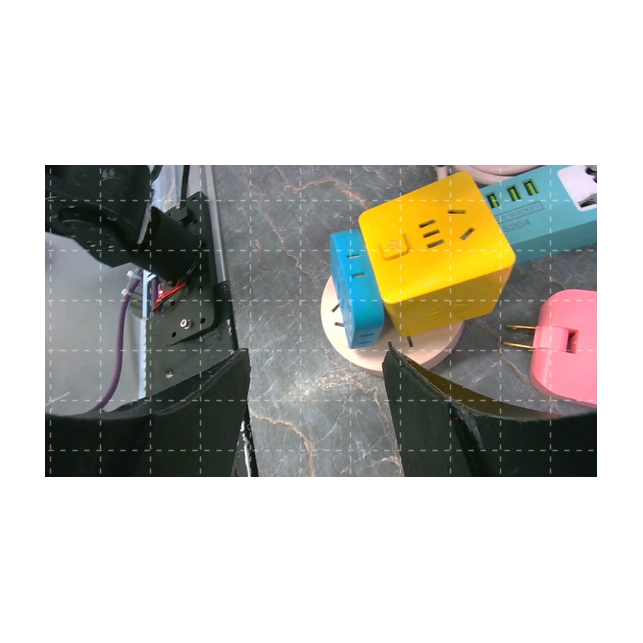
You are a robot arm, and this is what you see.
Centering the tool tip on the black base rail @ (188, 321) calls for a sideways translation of 0.136 metres to the left.
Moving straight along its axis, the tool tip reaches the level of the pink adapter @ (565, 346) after 0.009 metres.
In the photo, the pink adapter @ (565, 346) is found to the right of the gripper.
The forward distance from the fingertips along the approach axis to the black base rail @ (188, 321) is 0.105 metres.
